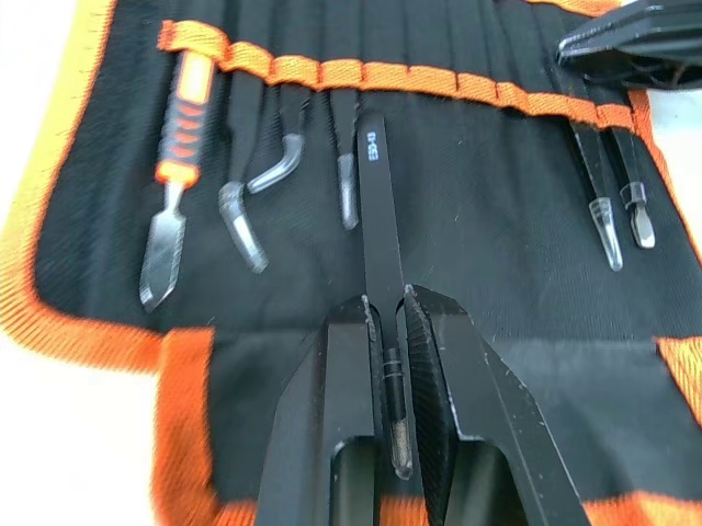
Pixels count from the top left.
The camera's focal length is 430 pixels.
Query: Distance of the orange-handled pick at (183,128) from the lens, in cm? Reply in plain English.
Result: The camera sees the orange-handled pick at (183,128) at a depth of 11.4 cm.
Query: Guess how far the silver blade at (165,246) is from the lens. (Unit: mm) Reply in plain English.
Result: The depth of the silver blade at (165,246) is 106 mm.
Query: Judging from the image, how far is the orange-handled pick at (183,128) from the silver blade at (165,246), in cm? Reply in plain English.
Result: The orange-handled pick at (183,128) and the silver blade at (165,246) sit about 3.3 cm from each other.
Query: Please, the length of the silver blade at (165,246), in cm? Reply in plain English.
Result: A ruler laid along the silver blade at (165,246) would read about 2.6 cm.
